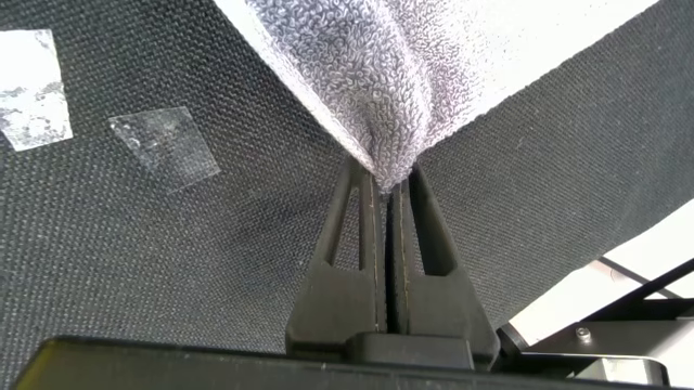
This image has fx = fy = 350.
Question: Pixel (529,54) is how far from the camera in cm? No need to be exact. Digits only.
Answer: 14

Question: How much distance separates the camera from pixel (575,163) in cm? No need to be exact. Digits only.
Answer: 17

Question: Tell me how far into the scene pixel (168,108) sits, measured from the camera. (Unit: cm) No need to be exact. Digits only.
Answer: 10

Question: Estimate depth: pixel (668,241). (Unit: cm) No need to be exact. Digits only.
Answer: 26

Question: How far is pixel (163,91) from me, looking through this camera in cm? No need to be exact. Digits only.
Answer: 10

